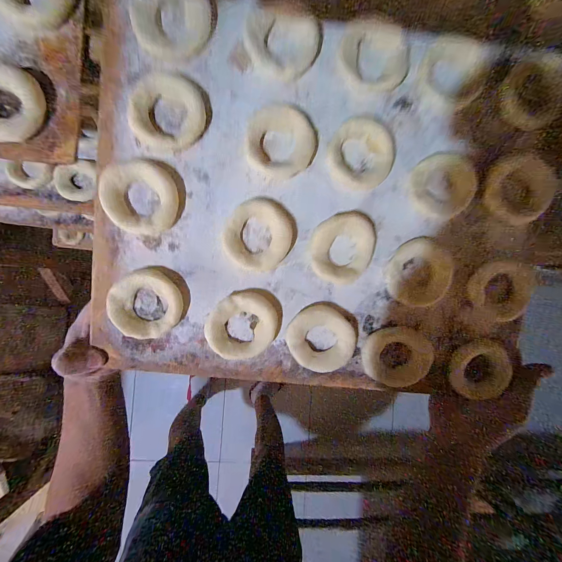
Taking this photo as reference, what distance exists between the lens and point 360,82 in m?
0.236

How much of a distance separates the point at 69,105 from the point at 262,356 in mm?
280

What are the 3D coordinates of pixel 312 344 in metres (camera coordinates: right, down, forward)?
(0.031, 0.063, 0.259)

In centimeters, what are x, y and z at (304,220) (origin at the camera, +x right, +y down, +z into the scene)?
(2.2, -5.7, 24.7)

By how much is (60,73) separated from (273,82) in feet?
0.599

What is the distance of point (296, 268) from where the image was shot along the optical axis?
25.1 centimetres

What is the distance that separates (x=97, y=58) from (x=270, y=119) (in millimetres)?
157

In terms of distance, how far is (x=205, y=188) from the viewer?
0.783 feet

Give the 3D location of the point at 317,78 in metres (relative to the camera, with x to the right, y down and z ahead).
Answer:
(0.033, -0.181, 0.234)

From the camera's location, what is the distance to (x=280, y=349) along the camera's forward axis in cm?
25.6

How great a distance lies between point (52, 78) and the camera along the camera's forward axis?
8.75 inches

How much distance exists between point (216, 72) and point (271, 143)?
0.250ft

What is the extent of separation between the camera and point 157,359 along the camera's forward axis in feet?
0.828

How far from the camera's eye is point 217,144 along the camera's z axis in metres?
0.236

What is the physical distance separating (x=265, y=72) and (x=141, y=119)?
0.115 m

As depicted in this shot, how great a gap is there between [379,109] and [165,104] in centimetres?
19.2

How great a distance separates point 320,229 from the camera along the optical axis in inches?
9.72

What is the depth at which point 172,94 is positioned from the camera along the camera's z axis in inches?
8.93
